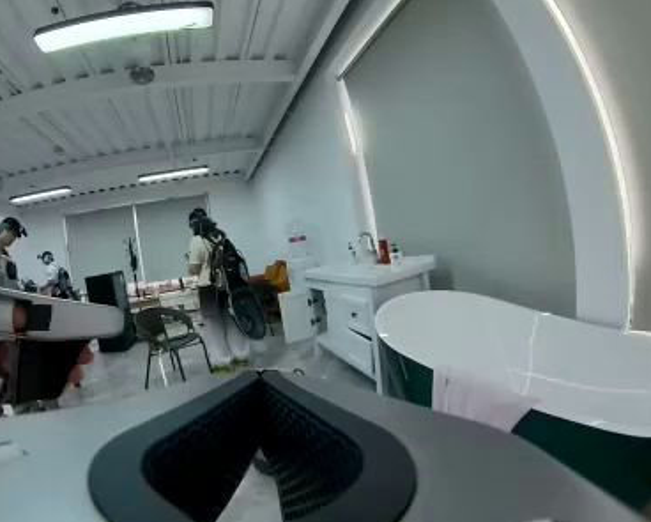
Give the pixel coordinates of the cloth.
(478,395)

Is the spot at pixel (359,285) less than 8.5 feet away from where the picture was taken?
Yes.

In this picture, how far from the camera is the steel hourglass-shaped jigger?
Steel hourglass-shaped jigger not visible.

